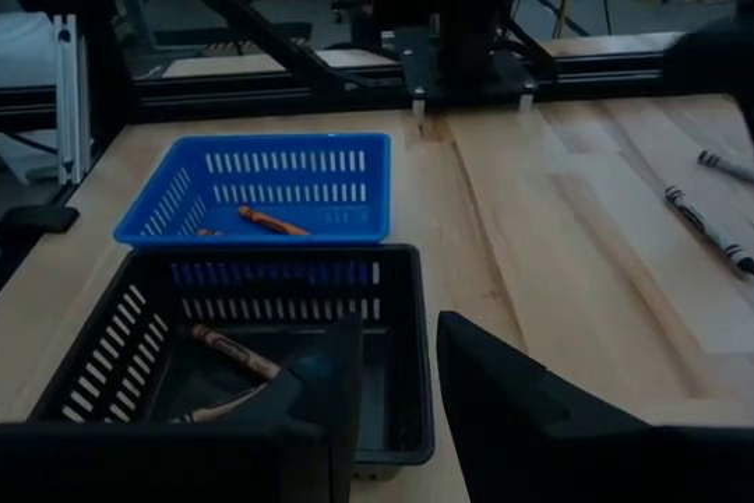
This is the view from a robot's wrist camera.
Answer false or true: in the wrist camera view, the gripper is to the left of the grey crayon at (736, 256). true
After a vertical flip (top swapped with bottom), which half of the image would the grey crayon be in, left or right? right
